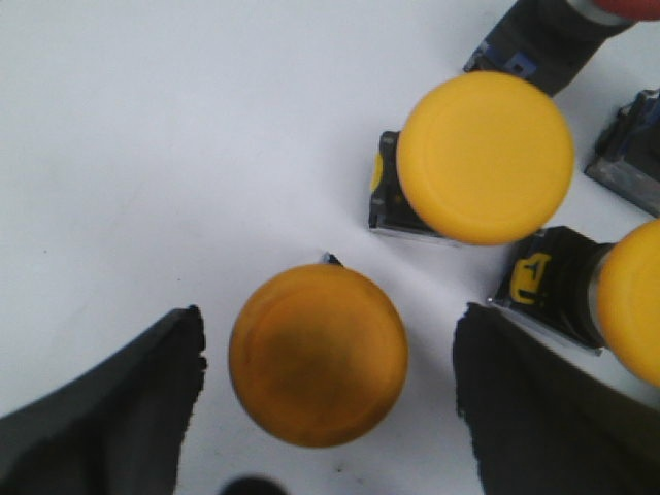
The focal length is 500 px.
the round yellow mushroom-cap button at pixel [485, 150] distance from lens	110 millimeters
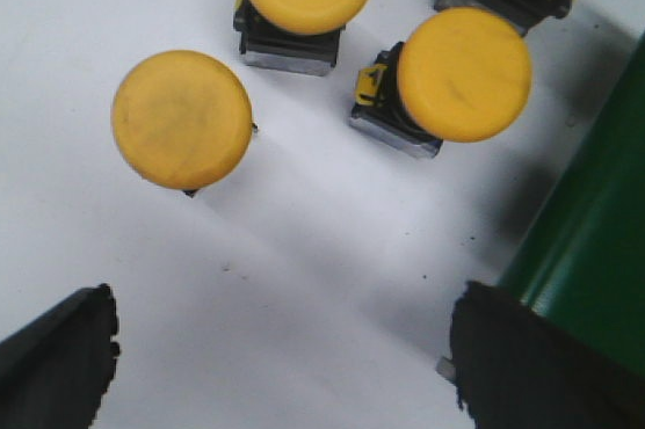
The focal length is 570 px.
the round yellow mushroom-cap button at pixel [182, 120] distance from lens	154 millimeters
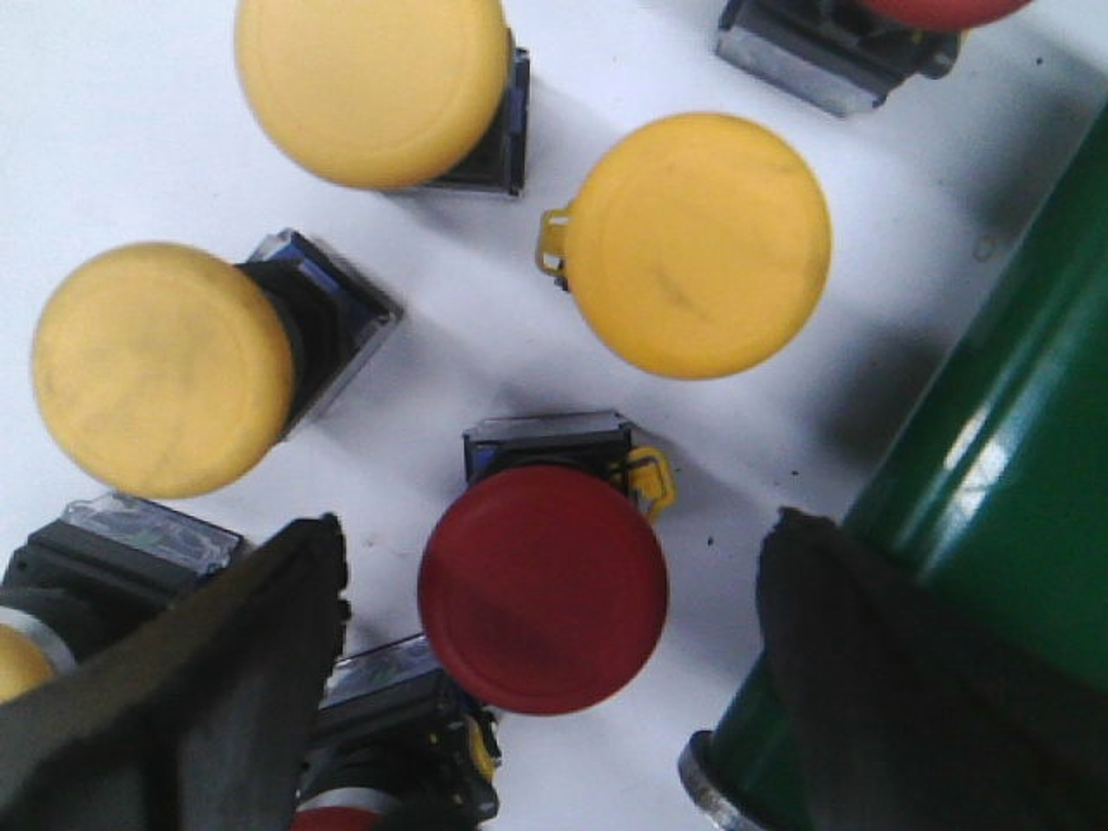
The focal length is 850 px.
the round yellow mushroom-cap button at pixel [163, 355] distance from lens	124 millimeters
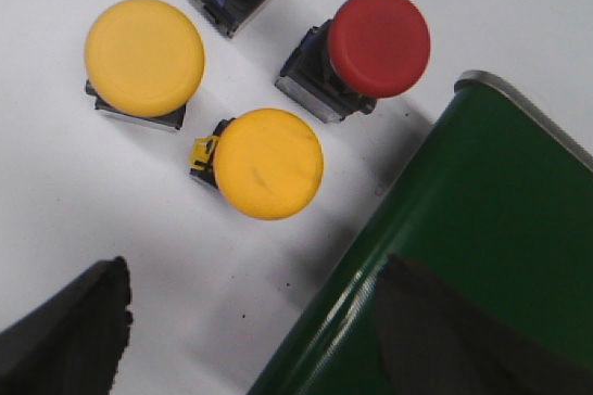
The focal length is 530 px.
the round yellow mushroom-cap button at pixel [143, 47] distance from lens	172 millimeters
